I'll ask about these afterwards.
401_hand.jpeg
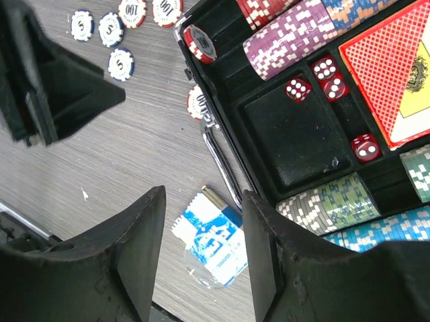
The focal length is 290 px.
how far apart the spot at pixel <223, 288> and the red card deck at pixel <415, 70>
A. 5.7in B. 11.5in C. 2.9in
B. 11.5in
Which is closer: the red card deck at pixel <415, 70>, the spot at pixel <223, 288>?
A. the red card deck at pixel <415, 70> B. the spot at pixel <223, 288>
A. the red card deck at pixel <415, 70>
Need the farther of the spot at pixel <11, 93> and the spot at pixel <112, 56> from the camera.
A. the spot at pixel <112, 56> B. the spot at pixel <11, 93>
A. the spot at pixel <112, 56>
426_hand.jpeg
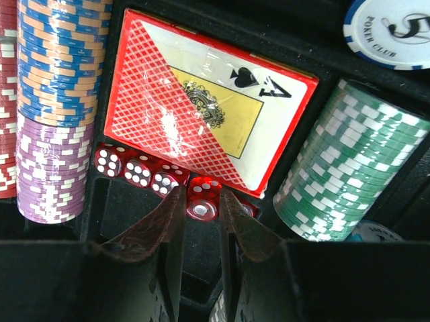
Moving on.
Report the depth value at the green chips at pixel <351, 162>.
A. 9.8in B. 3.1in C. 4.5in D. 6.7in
C. 4.5in
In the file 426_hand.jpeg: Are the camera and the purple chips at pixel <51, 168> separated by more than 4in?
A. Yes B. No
A. Yes
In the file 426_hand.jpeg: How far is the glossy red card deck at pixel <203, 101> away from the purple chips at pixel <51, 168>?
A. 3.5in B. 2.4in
A. 3.5in
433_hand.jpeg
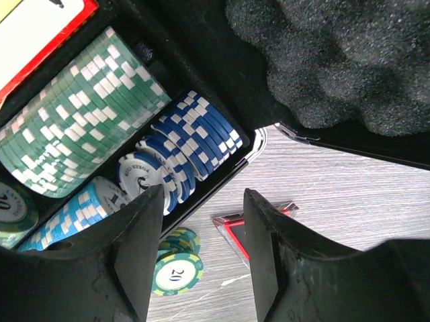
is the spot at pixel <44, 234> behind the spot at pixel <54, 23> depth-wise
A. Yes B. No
A. Yes
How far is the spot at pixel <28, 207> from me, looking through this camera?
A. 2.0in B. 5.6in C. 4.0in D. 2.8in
B. 5.6in
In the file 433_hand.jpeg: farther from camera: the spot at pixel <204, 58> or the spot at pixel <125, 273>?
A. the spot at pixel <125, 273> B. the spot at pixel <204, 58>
B. the spot at pixel <204, 58>
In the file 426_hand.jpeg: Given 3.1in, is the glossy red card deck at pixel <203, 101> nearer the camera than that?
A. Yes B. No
B. No
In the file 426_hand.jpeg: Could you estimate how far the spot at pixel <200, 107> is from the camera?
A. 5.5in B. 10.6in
A. 5.5in
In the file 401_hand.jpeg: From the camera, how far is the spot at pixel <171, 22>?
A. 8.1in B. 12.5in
B. 12.5in
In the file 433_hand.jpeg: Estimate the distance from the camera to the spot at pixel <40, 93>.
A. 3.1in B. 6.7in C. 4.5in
C. 4.5in
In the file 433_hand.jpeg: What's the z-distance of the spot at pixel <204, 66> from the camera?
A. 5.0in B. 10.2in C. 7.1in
A. 5.0in
